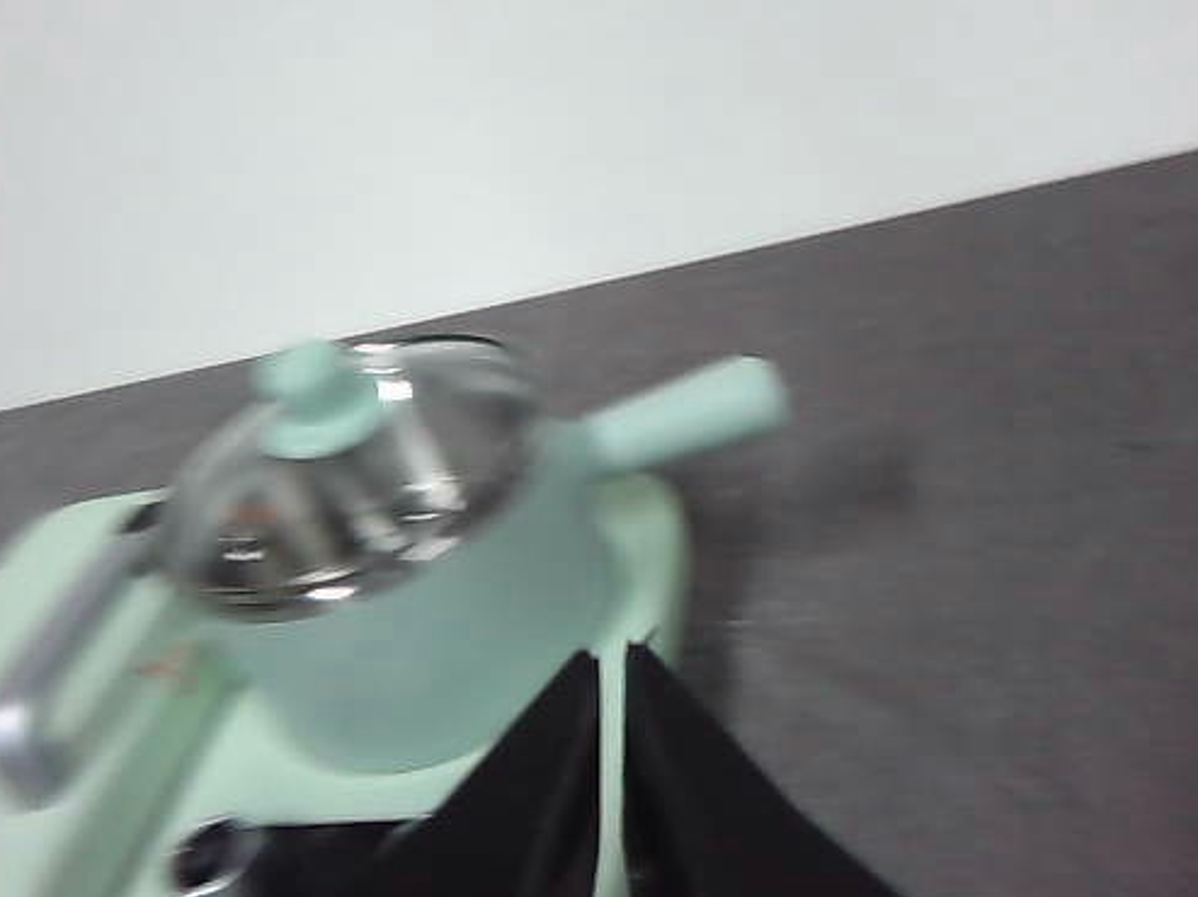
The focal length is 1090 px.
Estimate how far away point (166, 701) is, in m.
0.429
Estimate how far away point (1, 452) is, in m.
0.903
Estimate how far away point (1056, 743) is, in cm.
38.3
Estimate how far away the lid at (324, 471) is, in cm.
40.1
